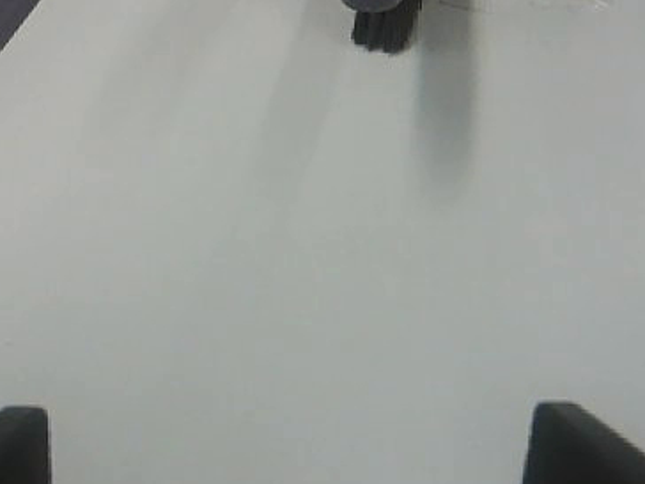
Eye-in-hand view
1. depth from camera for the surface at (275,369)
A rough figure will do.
40 cm
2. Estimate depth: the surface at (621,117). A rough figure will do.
49 cm
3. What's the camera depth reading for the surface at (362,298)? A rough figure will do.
42 cm
